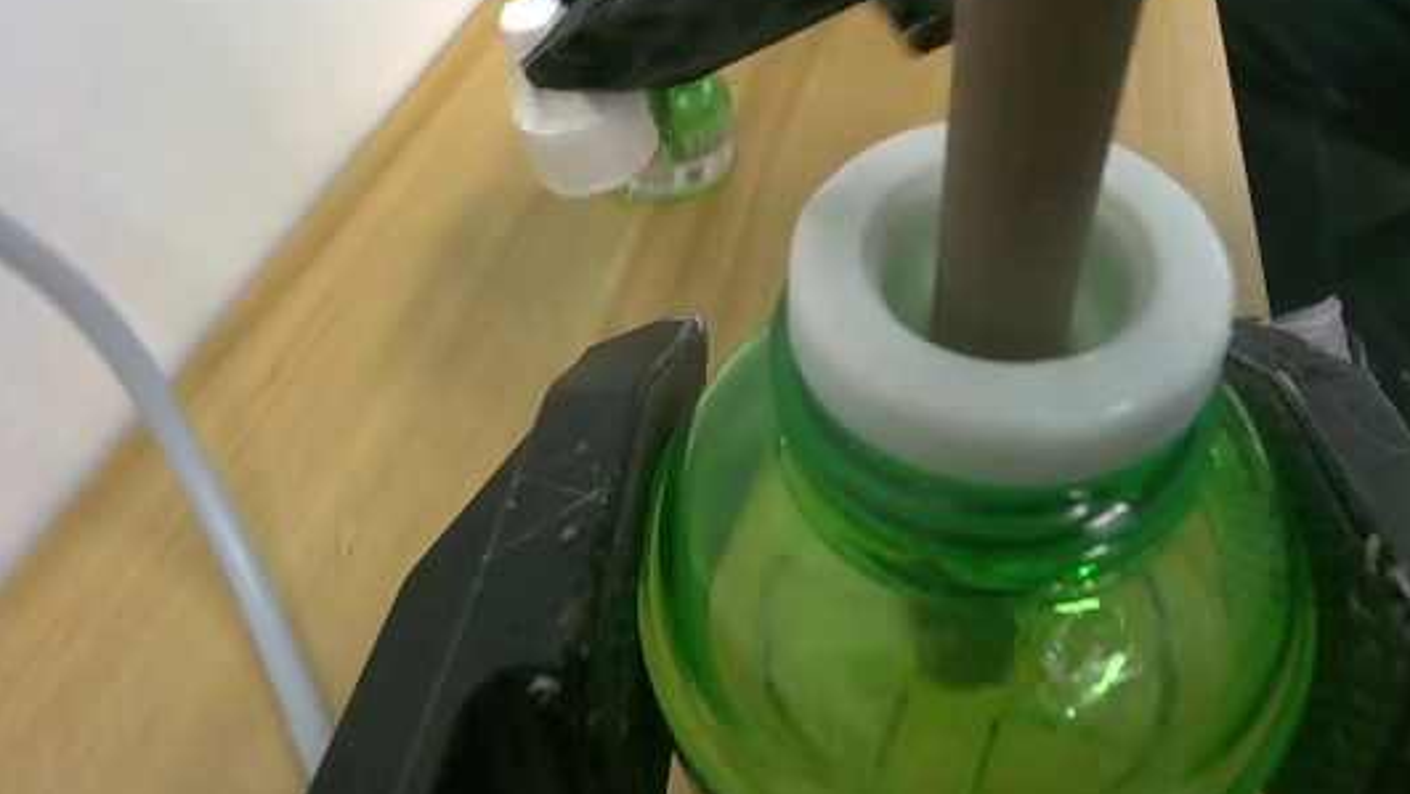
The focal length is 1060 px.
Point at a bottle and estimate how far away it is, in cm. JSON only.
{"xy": [978, 614], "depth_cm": 6.1}
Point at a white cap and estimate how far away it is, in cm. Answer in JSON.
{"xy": [593, 144], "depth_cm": 22.3}
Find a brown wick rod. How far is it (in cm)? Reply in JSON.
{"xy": [1047, 59], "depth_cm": 5.3}
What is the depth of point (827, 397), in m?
0.06
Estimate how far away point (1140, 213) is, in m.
0.07
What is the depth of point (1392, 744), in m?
0.06
